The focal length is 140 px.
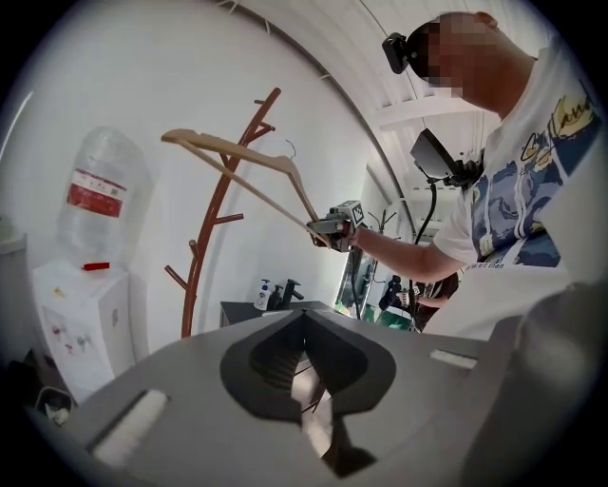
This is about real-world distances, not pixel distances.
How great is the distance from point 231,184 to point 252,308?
66.4 cm

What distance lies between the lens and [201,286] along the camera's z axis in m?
0.608

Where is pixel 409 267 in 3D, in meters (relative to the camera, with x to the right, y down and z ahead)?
(0.323, 0.079, 0.375)

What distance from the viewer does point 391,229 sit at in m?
2.543

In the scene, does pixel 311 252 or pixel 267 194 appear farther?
pixel 311 252

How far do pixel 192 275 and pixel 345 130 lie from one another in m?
1.572

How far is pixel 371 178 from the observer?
195.9cm

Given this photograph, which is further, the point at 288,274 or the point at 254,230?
the point at 288,274

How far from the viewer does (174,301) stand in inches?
20.43

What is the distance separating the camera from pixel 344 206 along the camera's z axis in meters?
0.416

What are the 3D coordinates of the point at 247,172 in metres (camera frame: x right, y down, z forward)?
(-0.297, -0.367, 0.690)

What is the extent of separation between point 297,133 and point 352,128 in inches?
30.98

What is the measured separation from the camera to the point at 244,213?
28.16 inches

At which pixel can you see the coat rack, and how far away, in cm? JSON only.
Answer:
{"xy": [214, 219], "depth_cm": 38.2}

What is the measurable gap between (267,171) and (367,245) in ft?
2.185

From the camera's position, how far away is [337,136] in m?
1.089

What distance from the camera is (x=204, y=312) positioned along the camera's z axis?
2.034 ft

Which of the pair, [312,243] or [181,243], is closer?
[181,243]

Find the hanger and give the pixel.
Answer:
(256,176)
